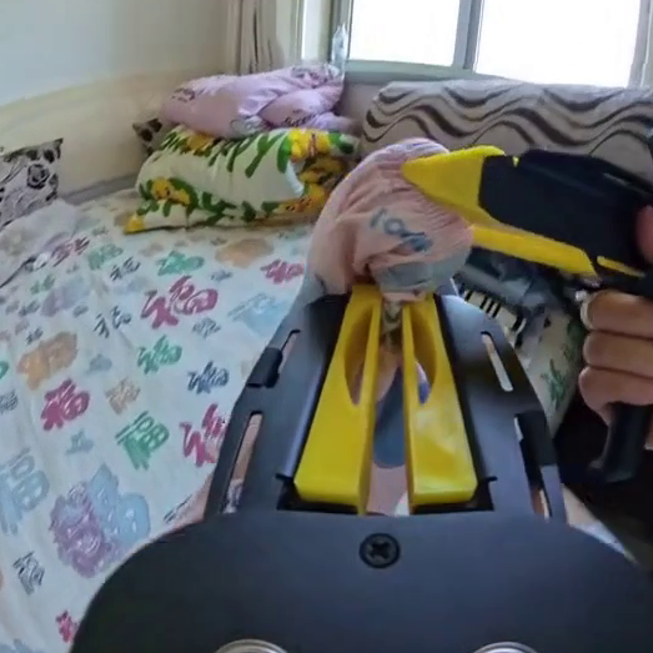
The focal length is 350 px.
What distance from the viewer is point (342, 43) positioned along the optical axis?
130.5cm

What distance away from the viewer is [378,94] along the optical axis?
1089 mm

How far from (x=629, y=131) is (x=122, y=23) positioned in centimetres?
233.5

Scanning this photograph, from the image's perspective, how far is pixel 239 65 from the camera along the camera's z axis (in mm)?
1570

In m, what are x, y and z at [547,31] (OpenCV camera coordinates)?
(0.803, -1.105, 0.832)

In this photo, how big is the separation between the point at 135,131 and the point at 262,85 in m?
0.941

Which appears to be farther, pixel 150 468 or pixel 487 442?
pixel 150 468

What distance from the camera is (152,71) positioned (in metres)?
1.577

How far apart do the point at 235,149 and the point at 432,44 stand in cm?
97.2

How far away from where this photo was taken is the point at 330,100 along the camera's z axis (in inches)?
48.30

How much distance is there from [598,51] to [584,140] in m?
0.642

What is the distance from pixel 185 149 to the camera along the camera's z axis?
4.103ft

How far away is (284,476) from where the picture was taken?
70 mm

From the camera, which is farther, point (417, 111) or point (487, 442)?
point (417, 111)

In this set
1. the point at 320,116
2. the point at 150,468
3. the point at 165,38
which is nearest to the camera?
the point at 150,468

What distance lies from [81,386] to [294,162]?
2.960 ft

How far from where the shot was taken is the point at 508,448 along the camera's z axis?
0.066 m

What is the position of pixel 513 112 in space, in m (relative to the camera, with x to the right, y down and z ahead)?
(0.502, -0.580, 0.747)

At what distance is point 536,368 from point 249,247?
0.917 metres

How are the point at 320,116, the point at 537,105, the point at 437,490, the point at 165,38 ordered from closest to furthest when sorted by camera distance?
the point at 437,490 < the point at 537,105 < the point at 320,116 < the point at 165,38

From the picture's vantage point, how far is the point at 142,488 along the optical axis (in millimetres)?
516

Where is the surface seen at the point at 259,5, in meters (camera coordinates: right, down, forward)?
(-0.423, -1.570, 1.286)

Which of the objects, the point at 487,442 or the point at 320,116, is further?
the point at 320,116
